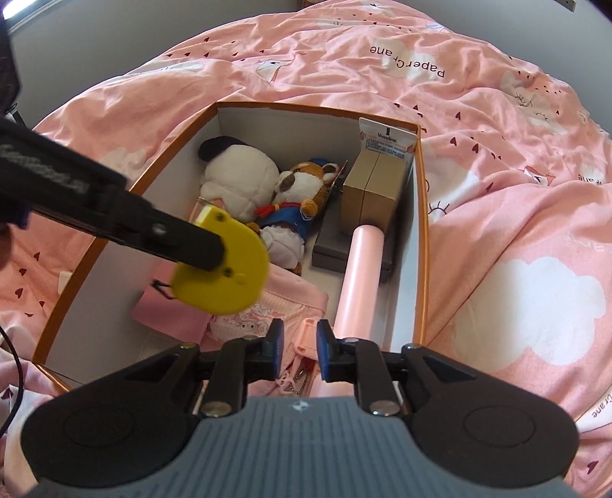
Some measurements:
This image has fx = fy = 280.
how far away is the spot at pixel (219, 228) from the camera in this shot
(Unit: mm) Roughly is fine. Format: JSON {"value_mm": 152}
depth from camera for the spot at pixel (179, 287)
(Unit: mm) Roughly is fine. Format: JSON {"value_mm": 146}
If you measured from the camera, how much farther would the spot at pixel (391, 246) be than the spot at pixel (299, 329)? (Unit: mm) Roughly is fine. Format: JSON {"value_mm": 38}
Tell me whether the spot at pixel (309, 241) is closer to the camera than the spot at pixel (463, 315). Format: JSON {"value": false}
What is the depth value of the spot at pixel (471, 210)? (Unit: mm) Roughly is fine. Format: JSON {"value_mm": 297}
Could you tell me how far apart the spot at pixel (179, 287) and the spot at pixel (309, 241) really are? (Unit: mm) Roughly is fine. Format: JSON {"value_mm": 167}
